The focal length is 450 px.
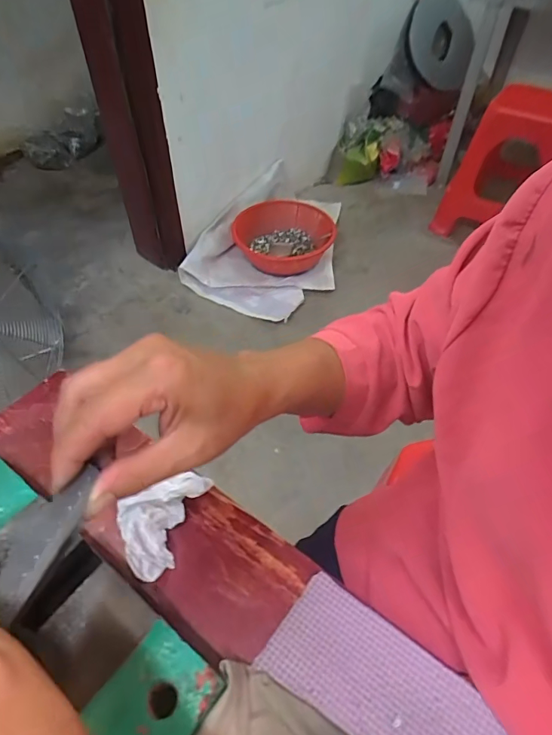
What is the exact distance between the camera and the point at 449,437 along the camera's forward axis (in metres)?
0.291

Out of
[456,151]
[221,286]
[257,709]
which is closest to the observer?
[257,709]

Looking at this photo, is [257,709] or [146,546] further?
[146,546]

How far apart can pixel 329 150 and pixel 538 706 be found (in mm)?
2131

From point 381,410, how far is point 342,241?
150.3 cm

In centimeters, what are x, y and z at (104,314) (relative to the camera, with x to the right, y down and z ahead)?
(-58.0, -18.0, 151.3)

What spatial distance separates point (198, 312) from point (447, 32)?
1.795m

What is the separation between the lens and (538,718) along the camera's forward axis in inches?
9.84

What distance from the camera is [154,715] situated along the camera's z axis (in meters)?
0.229

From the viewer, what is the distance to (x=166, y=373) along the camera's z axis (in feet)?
0.725

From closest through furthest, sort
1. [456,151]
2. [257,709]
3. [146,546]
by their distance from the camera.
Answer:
[257,709] → [146,546] → [456,151]

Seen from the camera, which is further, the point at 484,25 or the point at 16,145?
the point at 16,145

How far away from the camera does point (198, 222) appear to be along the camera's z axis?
161.1cm

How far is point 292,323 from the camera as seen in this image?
4.742 ft

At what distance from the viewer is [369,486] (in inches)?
43.33

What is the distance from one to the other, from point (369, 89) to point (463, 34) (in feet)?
1.855

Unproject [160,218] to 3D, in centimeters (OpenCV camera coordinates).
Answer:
(-38.3, -49.3, 147.5)

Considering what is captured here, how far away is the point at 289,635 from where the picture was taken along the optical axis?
29.2cm

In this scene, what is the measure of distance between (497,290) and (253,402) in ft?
0.510

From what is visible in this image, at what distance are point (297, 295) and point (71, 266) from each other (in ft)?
2.691

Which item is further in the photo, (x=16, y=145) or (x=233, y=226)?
(x=16, y=145)

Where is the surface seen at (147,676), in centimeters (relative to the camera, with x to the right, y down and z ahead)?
(-6.7, 16.0, 23.8)

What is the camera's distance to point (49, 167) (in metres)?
2.052
